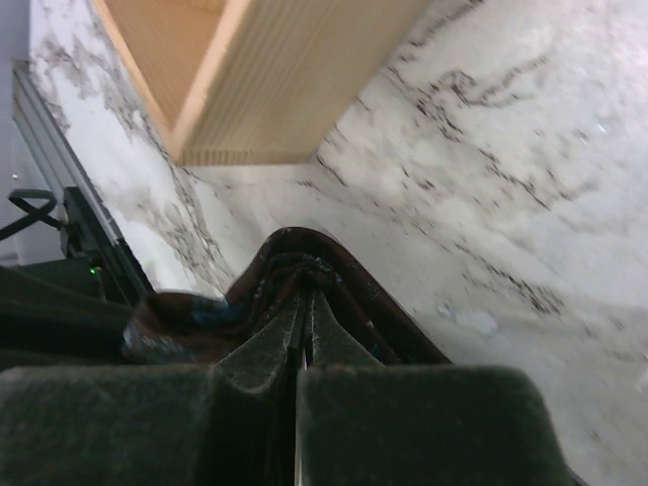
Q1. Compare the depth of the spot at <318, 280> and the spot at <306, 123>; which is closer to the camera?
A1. spot at <306, 123>

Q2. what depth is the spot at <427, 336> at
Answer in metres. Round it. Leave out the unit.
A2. 0.13

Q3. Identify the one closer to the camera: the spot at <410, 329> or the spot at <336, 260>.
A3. spot at <410, 329>

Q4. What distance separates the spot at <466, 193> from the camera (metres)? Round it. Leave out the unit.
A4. 0.11

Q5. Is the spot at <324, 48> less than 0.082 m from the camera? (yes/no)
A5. No.

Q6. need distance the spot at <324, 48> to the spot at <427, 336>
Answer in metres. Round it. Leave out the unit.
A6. 0.09

